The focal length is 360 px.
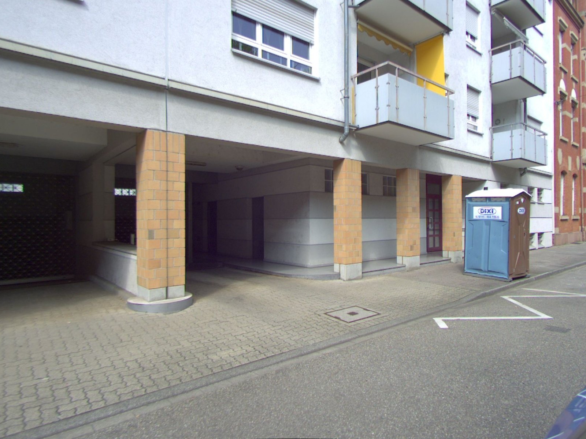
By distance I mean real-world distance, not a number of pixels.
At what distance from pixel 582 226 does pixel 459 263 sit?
15.2m

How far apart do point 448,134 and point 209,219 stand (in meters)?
9.24

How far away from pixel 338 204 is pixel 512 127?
36.7 ft

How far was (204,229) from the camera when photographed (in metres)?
14.7

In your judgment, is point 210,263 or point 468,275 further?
point 210,263

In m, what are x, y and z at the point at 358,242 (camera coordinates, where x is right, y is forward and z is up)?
(1.59, 8.78, -0.54)

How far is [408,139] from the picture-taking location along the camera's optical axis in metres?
9.91

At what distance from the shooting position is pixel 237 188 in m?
12.5

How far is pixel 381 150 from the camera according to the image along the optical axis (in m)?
9.36

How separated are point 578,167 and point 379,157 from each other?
18.3 metres

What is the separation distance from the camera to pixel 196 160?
33.5 ft

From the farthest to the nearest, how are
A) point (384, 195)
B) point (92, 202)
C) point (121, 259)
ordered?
point (384, 195) → point (92, 202) → point (121, 259)

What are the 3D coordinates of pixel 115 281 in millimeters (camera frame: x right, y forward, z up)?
(-3603, 7452, -1221)

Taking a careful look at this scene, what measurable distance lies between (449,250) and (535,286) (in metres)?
3.81

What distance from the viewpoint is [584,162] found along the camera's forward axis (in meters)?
21.5

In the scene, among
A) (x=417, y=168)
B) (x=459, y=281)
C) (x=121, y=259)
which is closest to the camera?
(x=121, y=259)

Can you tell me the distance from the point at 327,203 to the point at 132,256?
528 cm

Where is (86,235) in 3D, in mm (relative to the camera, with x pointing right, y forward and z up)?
(-5583, 9904, -401)

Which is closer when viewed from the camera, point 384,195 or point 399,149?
point 399,149

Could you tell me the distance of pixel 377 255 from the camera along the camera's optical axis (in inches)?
445

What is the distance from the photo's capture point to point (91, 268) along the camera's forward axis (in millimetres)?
9361

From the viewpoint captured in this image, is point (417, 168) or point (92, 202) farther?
point (417, 168)

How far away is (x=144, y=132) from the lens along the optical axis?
5788 mm
